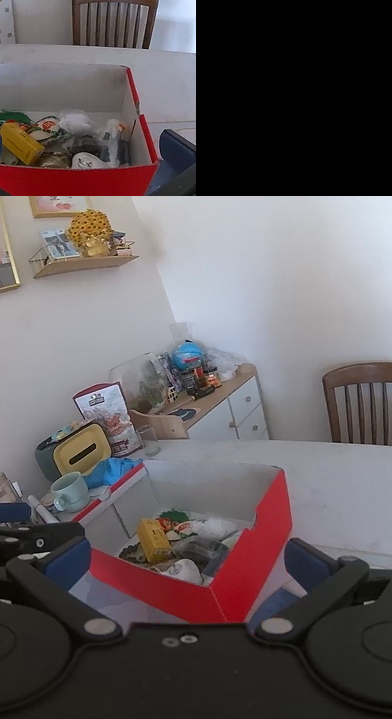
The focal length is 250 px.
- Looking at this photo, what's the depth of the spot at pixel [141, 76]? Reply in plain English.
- That's 2.0 feet.
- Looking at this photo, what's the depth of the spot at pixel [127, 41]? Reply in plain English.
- That's 4.5 feet.
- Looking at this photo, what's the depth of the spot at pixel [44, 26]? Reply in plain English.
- That's 4.4 feet.
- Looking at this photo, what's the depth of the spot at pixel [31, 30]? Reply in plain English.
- That's 4.4 feet.
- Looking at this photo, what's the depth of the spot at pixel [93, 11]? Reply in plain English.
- That's 4.1 feet.
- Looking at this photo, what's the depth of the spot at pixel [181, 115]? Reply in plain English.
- That's 1.7 feet.
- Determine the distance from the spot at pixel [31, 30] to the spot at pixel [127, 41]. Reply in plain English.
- Around 1.9 feet.
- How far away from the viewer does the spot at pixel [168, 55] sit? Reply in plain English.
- 2.3 feet or so.
